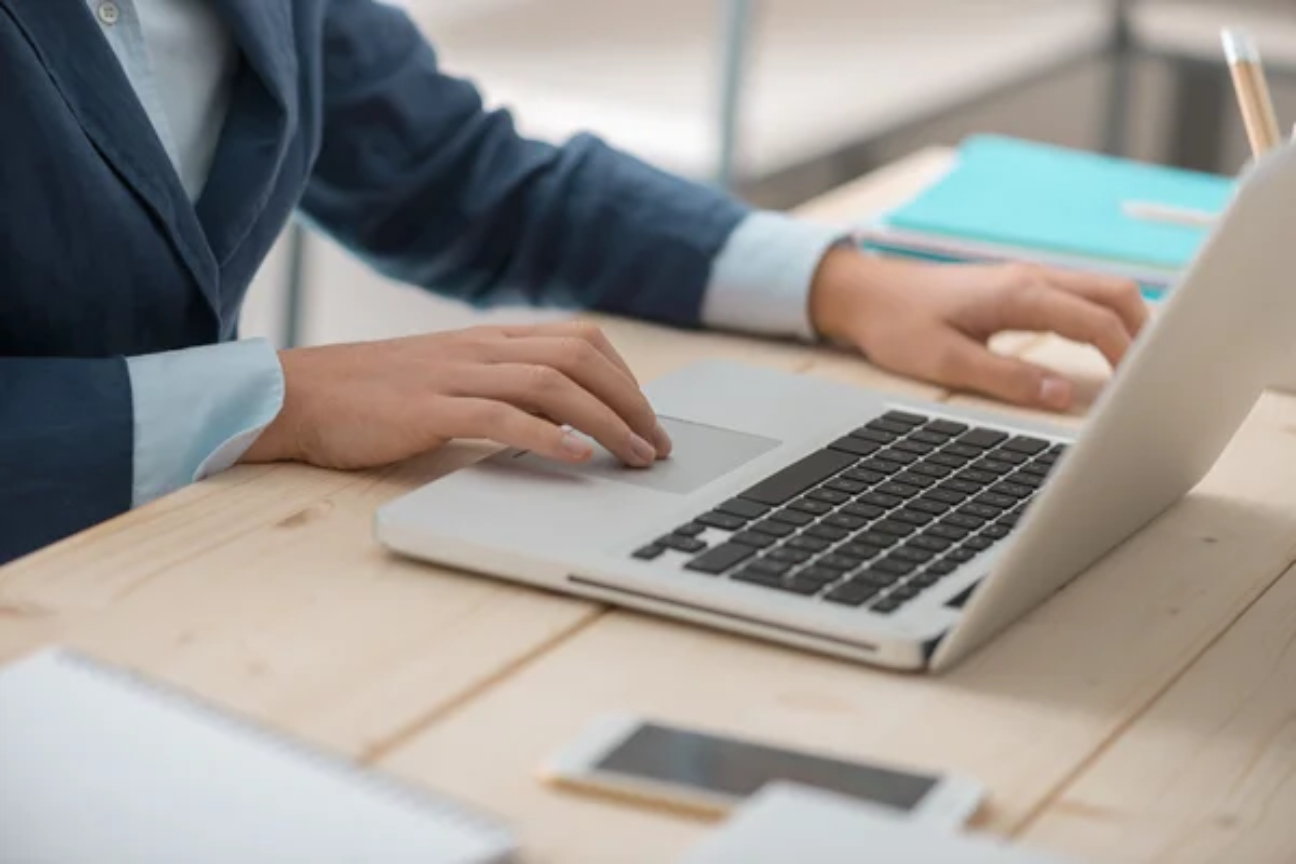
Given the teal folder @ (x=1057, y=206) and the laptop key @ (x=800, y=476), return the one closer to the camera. laptop key
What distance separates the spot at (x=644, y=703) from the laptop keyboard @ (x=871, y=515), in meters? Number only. 0.18
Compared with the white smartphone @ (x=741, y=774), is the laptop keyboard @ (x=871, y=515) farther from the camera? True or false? True
